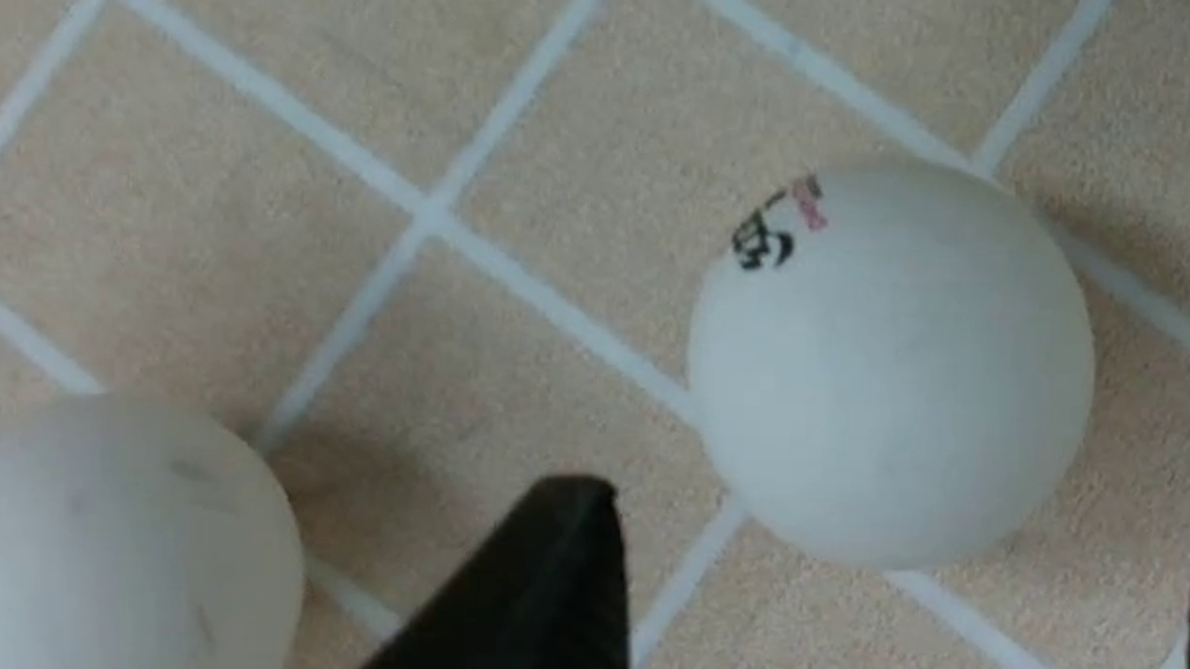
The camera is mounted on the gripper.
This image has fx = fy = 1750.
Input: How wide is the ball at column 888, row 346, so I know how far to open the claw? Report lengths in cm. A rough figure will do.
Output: 4
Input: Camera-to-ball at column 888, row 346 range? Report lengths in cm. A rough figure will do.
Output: 16
